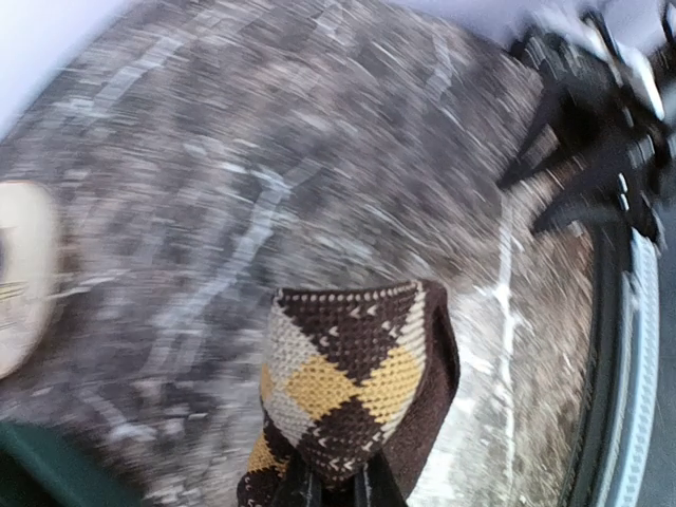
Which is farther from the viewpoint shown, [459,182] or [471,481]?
[459,182]

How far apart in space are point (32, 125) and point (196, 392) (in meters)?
0.368

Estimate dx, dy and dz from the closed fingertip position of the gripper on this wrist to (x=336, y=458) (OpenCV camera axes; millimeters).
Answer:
(-1, -10, -23)

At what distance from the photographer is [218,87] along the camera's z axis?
1.155 feet

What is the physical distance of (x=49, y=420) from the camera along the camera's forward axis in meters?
0.209

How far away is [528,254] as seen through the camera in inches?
12.49

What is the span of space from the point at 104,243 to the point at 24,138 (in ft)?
0.673

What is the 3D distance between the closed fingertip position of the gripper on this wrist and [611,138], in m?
0.184

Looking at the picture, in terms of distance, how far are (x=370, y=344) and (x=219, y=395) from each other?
0.212m

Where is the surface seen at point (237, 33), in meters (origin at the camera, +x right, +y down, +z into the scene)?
(-0.118, -0.283, 0.394)

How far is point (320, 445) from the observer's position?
0.222ft

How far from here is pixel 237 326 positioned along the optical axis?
0.858ft

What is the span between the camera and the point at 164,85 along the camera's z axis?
0.347m

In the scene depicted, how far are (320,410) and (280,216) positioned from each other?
0.804ft

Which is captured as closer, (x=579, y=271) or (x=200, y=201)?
(x=200, y=201)

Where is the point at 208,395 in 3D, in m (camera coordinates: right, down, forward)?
(-0.087, 0.102, 0.240)

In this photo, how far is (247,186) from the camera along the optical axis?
30.8 centimetres

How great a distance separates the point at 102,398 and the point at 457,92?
48.2cm

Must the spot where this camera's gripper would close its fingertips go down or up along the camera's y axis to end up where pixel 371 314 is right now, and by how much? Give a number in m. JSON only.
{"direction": "up", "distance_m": 0.041}

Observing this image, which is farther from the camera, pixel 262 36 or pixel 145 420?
pixel 262 36

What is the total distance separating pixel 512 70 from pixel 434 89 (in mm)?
169

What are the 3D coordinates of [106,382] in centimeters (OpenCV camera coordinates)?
(-17.1, 9.8, 23.0)

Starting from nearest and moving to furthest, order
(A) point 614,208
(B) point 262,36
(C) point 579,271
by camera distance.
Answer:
(A) point 614,208 → (C) point 579,271 → (B) point 262,36

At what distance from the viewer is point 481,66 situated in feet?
1.402

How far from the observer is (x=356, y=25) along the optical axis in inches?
16.76

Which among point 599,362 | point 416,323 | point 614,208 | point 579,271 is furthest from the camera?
point 579,271

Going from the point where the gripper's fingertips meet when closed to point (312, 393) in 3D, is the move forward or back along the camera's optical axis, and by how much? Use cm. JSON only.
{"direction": "back", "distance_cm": 2.4}
